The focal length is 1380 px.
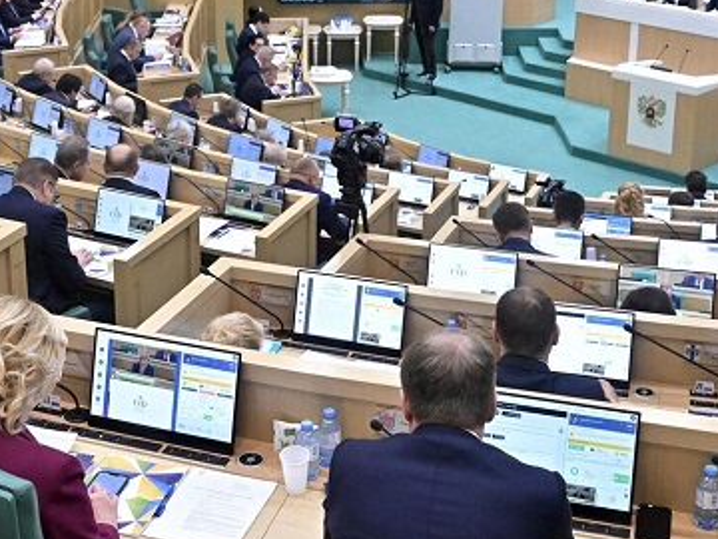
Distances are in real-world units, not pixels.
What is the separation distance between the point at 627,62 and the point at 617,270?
944 cm

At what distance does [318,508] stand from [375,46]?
14095 mm

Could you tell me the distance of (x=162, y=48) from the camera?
1308cm

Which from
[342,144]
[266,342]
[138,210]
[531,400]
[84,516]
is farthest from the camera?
[342,144]

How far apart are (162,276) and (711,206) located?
4.75 meters

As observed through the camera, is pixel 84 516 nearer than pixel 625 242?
Yes

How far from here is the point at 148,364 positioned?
4.01m

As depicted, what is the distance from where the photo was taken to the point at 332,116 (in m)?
14.7

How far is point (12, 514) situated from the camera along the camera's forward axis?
2692 millimetres

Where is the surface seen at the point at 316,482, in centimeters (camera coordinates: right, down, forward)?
(-12, 58, 381)

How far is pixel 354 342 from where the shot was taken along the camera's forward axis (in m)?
4.81

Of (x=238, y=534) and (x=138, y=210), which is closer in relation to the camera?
(x=238, y=534)

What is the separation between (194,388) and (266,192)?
10.5 feet

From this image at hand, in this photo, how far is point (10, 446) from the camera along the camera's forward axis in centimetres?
300

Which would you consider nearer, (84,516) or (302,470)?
(84,516)

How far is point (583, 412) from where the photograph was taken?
367 centimetres

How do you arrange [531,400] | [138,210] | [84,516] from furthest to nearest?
[138,210] > [531,400] > [84,516]

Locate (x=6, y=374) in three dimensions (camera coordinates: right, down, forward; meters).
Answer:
(-0.78, 0.23, 3.02)

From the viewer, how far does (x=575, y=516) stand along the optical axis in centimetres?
370

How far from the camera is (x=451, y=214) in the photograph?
26.3 ft

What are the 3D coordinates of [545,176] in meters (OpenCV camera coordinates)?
(1.51, -0.77, 11.58)

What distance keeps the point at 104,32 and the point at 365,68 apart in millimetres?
3589

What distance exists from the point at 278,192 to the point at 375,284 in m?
2.34
